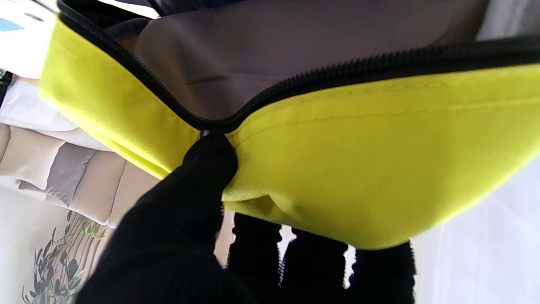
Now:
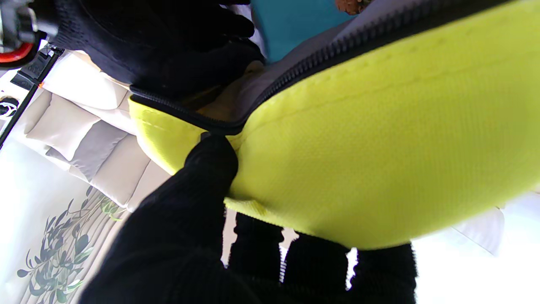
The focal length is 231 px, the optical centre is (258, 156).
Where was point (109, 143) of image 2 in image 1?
[79, 163]
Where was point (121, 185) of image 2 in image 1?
[99, 203]
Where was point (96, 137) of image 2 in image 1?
[66, 160]
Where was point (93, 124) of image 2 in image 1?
[59, 148]
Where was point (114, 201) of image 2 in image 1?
[94, 221]
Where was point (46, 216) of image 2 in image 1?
[33, 249]
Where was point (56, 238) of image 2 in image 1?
[46, 269]
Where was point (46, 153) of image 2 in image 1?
[19, 187]
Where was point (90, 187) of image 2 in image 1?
[70, 212]
